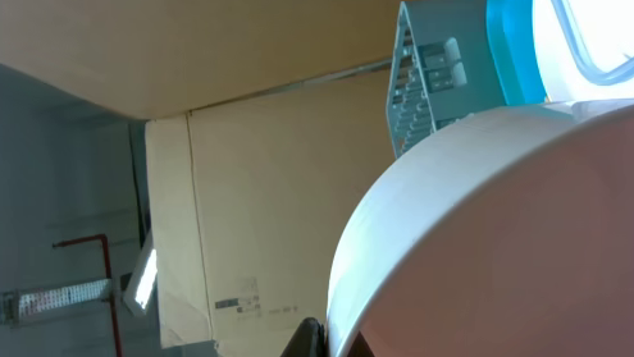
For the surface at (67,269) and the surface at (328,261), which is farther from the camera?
the surface at (67,269)
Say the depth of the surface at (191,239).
1.162 metres
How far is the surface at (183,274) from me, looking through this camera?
1.150 metres
